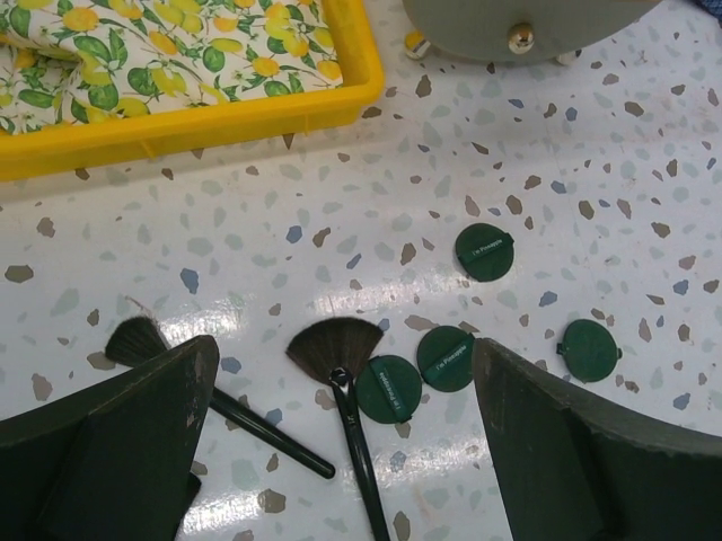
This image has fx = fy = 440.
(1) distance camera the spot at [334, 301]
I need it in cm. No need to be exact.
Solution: 35cm from the camera.
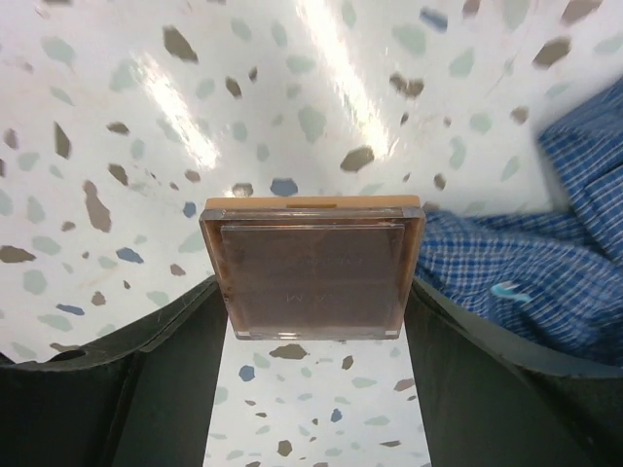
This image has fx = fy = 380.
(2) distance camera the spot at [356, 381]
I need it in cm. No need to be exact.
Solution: 30cm from the camera.
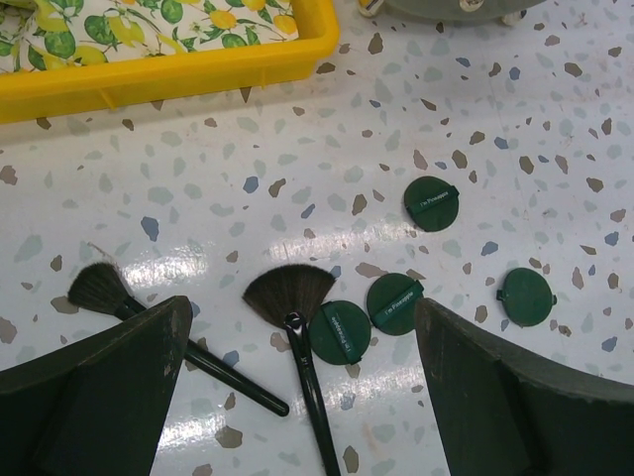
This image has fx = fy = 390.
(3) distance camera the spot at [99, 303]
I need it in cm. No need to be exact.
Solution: 29cm from the camera.
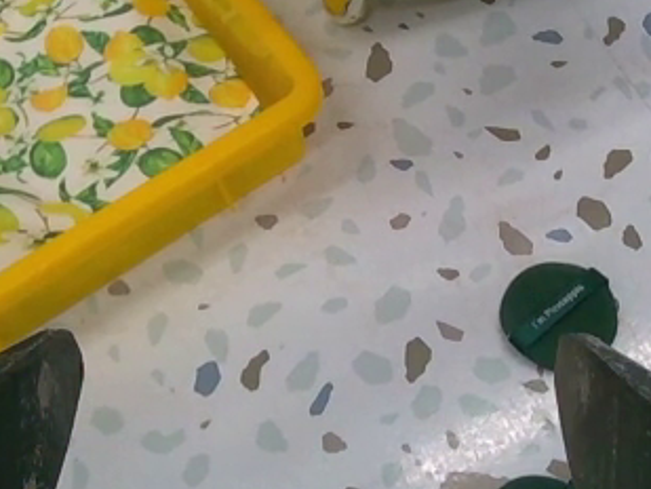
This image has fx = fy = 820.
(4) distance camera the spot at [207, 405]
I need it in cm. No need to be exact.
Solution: 38cm from the camera.
